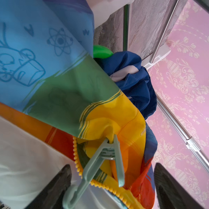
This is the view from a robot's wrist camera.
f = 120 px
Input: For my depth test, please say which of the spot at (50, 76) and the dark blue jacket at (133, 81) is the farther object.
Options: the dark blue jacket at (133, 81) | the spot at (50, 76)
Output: the dark blue jacket at (133, 81)
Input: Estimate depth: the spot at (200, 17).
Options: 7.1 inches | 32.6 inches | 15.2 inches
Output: 15.2 inches
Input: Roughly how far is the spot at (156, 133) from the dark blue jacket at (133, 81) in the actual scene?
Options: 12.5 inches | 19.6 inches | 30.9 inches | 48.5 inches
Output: 30.9 inches
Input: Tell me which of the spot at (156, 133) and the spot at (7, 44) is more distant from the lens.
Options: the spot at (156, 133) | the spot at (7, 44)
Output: the spot at (156, 133)
